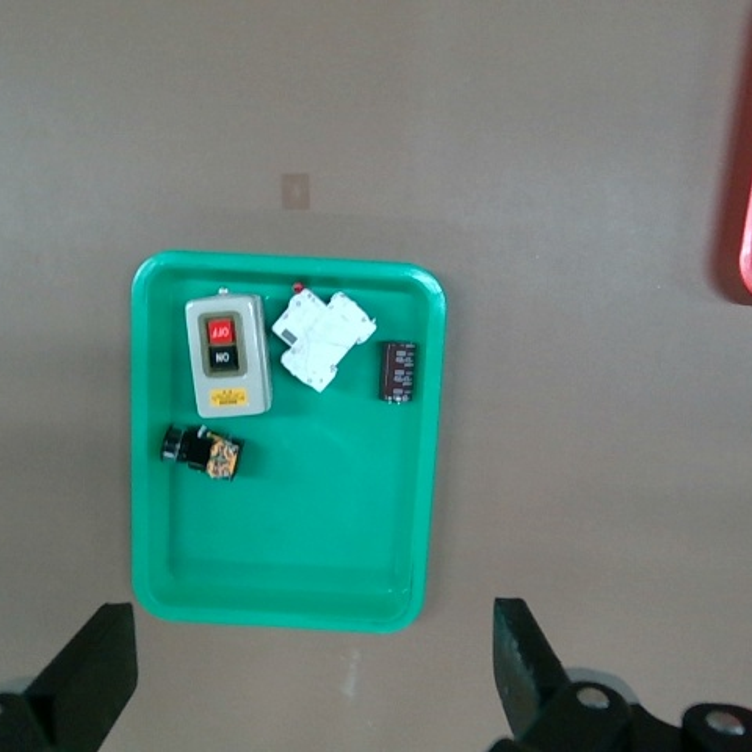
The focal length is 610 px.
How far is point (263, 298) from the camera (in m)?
0.526
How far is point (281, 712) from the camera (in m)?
0.601
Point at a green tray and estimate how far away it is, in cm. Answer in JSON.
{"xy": [314, 541], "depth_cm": 56.8}
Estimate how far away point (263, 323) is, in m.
0.507
